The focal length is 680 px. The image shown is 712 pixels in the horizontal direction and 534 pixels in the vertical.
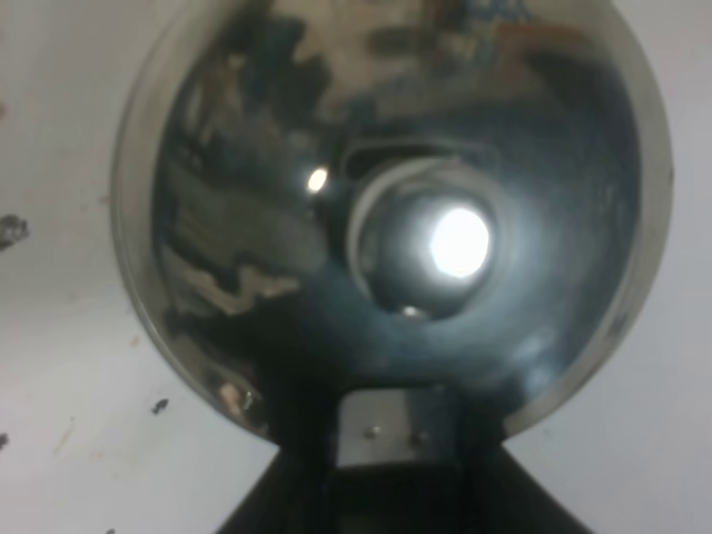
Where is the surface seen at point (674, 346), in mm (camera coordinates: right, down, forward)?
(185, 46, 401)

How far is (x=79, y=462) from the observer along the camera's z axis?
0.256 m

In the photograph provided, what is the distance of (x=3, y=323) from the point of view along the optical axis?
0.197m

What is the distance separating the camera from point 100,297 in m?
0.221

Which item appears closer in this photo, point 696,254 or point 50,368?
point 50,368

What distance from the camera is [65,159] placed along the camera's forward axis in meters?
0.191

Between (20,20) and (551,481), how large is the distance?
400mm

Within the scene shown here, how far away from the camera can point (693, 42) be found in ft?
1.224

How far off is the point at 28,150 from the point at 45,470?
12.2cm

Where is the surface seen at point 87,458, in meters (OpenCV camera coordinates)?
(-0.103, 0.072, 0.259)

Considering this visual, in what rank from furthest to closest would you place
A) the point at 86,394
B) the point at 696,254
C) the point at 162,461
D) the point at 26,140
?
1. the point at 696,254
2. the point at 162,461
3. the point at 86,394
4. the point at 26,140

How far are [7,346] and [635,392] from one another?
34.8 cm

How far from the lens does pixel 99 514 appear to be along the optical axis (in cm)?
28.8

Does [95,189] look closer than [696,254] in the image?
Yes

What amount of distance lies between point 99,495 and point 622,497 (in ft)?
1.027

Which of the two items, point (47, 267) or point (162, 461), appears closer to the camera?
point (47, 267)

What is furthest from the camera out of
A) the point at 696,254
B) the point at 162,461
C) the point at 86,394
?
the point at 696,254

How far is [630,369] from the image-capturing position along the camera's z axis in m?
0.412

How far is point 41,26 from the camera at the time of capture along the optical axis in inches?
6.62

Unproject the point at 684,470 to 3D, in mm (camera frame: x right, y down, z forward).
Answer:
(199, 123, 418)

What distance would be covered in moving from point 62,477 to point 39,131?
0.137 meters

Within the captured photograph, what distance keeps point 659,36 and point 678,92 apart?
3.3 cm

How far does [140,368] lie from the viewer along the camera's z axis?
254mm
